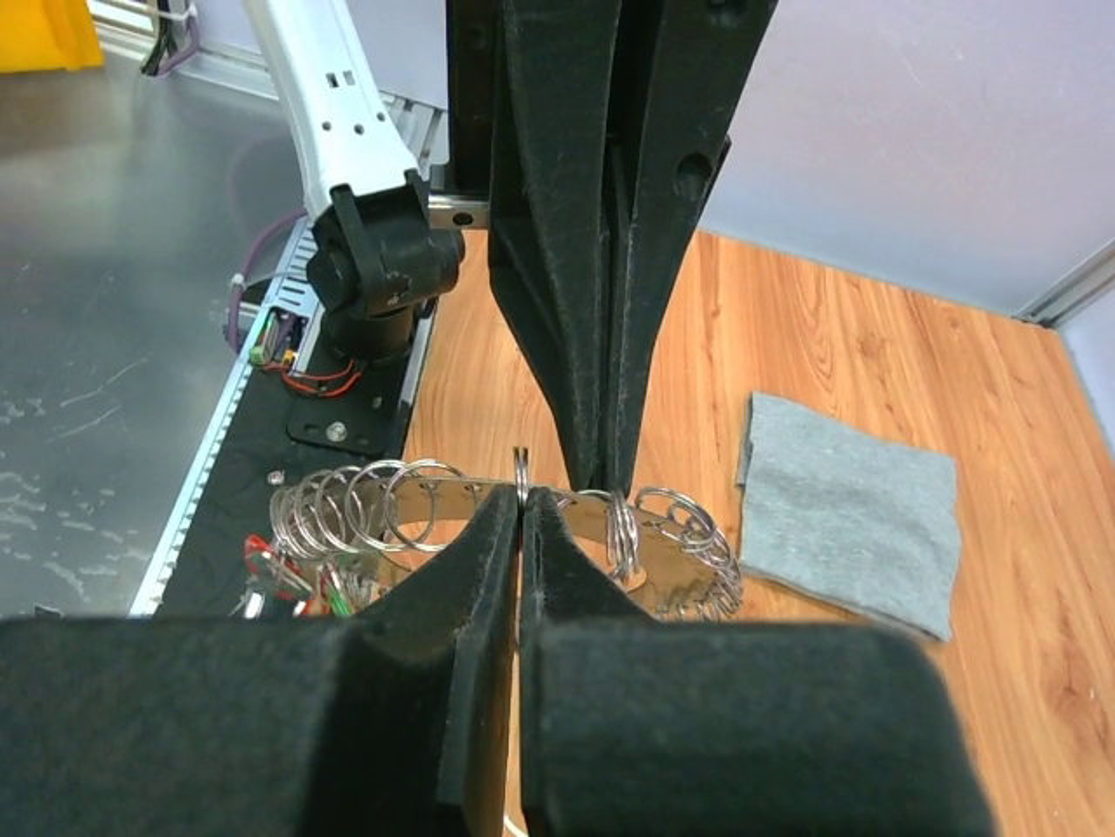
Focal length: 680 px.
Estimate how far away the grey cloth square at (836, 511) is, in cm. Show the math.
True size ~ 18.7 cm
Endpoints: (740, 477), (958, 554)
Apparent size = sqrt((958 - 740)**2 + (554 - 477)**2) = 231 px
Distance = focal length * true size / apparent size = 680 * 18.7 / 231 = 55.0 cm
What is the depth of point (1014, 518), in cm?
61.7
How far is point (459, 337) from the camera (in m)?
0.556
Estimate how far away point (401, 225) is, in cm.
40.7
